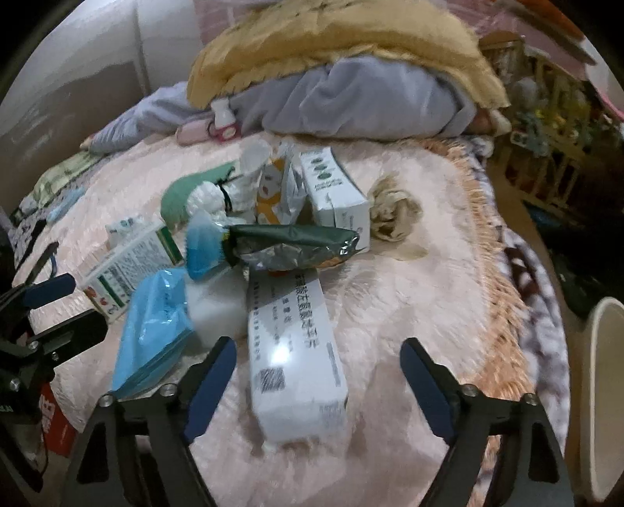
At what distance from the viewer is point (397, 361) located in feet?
0.399

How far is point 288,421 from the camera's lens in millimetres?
92

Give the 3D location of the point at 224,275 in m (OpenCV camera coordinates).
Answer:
(-0.057, -0.001, 0.146)

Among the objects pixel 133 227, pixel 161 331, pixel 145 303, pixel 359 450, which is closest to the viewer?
pixel 359 450

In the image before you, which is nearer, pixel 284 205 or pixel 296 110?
pixel 284 205

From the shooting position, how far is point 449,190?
220 mm

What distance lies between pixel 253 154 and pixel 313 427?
17.4 centimetres

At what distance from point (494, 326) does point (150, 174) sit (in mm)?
608

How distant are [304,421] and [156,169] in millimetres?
562

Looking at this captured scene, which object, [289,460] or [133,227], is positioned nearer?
[289,460]

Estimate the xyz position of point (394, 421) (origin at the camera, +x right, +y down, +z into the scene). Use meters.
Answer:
(0.040, 0.072, 0.100)

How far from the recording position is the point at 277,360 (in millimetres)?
112

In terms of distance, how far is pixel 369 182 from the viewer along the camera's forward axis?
0.851ft

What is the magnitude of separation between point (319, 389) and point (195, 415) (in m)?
0.054

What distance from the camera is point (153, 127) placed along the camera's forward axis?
56.3cm

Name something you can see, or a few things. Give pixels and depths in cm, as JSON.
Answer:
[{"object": "pink fleece blanket", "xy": [390, 312], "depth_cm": 14.3}, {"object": "small white box", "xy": [335, 191], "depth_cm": 16.1}, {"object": "green foil snack bag", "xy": [289, 244], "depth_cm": 13.0}, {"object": "folded bedding", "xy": [351, 98], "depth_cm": 25.3}, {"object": "long white carton", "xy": [291, 351], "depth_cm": 11.5}]

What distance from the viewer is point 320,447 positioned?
96mm

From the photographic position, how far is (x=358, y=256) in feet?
0.604
